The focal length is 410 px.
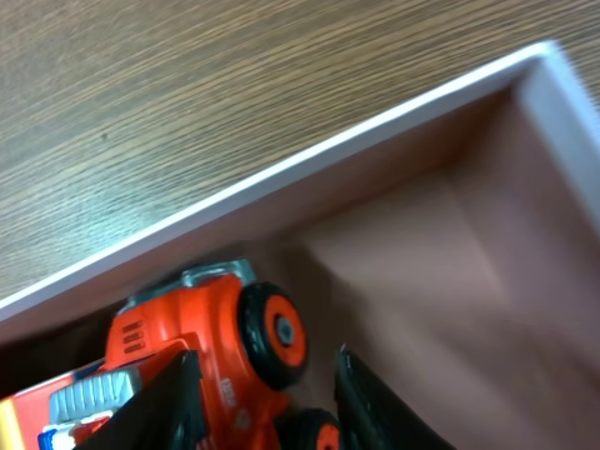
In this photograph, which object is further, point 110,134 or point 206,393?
point 110,134

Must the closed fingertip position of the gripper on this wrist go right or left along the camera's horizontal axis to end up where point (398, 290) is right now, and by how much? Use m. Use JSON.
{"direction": "right", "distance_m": 0.045}

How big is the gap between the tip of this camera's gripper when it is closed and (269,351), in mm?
13

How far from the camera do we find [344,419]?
8.6 centimetres

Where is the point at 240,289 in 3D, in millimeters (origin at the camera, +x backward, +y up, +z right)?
(-116, -18, -17)

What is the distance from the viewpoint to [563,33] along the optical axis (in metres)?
0.153

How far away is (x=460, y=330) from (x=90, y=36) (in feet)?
0.693

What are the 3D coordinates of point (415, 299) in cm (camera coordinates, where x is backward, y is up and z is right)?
(-15.5, -2.8, 4.3)

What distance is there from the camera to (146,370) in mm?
102

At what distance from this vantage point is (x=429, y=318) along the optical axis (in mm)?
154

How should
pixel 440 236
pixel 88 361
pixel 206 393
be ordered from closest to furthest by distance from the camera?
pixel 206 393, pixel 440 236, pixel 88 361

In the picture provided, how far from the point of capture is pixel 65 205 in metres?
0.187

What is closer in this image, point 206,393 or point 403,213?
point 206,393

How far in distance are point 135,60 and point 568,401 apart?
0.728 feet

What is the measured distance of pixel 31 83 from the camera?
7.72 inches

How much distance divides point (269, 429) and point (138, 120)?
0.474 ft

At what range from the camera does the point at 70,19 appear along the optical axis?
19.4 cm

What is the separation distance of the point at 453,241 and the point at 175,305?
0.102m

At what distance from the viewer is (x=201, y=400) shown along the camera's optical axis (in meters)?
0.095

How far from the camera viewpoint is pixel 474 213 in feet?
0.495

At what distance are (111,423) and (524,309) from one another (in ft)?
0.449

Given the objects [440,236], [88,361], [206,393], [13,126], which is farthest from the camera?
[13,126]

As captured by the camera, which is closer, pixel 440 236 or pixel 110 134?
pixel 440 236

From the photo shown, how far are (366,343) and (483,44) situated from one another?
0.399ft

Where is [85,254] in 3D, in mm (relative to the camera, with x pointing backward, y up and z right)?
(-184, -14, -101)

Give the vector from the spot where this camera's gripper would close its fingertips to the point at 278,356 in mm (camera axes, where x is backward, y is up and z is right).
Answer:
(-14, -2, 2)

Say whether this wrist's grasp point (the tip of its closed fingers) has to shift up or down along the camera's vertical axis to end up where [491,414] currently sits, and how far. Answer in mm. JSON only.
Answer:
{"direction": "down", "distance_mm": 33}
